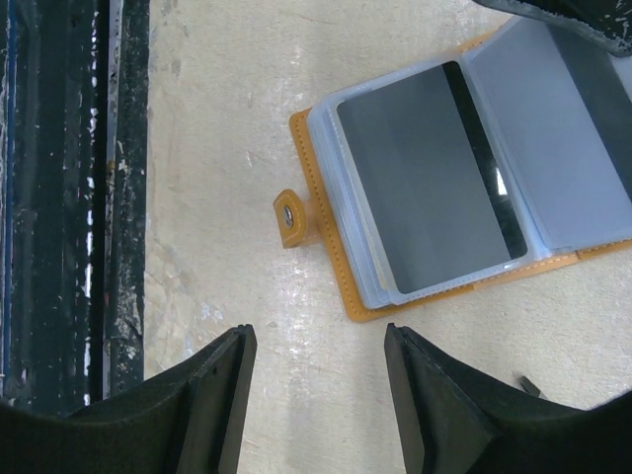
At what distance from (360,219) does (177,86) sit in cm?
13.1

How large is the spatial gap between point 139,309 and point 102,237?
0.05 m

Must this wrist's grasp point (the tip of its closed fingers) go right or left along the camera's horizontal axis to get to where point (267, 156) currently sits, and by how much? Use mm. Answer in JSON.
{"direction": "left", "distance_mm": 26}

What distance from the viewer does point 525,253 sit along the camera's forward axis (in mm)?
170

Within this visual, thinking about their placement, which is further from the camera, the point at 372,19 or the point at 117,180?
the point at 117,180

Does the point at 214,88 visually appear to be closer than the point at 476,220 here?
No

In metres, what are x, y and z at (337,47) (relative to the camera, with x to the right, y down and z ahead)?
(0.010, -0.091, 0.207)

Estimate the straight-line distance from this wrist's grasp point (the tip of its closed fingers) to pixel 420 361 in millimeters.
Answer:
48

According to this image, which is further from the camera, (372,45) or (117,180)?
(117,180)

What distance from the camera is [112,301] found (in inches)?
9.81

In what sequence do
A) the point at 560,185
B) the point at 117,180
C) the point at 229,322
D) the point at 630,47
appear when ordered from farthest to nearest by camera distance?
1. the point at 117,180
2. the point at 229,322
3. the point at 560,185
4. the point at 630,47

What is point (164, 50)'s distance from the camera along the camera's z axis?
0.24 m

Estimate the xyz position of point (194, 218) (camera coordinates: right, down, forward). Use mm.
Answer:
(-65, -10, 232)

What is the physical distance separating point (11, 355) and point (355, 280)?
0.728 ft

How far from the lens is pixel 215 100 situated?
0.748 ft

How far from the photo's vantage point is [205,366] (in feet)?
0.33

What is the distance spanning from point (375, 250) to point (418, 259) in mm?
18

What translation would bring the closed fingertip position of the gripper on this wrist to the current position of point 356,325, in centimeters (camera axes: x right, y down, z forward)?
(1.8, 1.4, 5.6)

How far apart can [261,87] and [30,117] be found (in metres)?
0.15

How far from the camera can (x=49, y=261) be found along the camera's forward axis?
0.843 ft

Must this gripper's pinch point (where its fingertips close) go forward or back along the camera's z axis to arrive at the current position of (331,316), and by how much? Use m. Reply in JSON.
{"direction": "forward", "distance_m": 0.060}

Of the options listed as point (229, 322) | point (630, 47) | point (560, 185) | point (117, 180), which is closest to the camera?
point (630, 47)

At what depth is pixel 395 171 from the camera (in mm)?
178

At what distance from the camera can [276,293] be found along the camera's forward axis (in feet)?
0.71

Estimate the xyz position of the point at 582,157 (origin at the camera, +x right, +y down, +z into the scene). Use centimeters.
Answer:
(9.5, -2.9, 15.1)

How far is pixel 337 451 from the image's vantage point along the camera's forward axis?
0.21 m

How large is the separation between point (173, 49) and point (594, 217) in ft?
0.72
